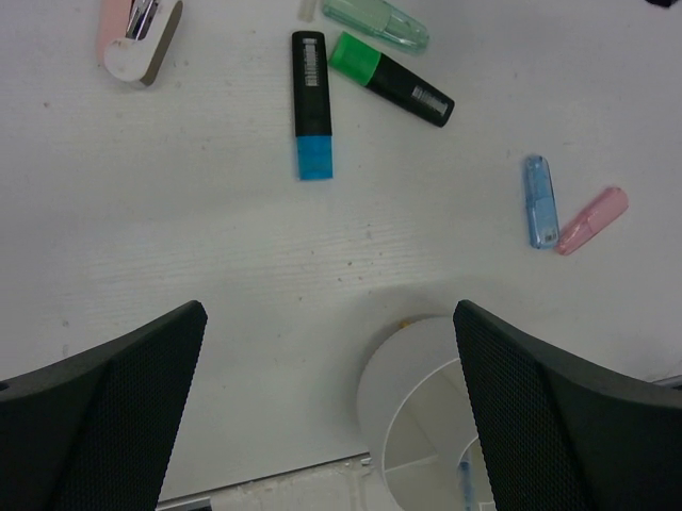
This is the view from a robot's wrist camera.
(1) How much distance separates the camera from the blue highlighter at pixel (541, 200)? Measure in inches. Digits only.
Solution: 14.7
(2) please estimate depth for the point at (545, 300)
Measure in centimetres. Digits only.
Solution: 41.1
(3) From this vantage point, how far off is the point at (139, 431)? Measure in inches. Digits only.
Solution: 4.0
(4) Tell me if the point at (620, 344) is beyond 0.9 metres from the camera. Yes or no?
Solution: no
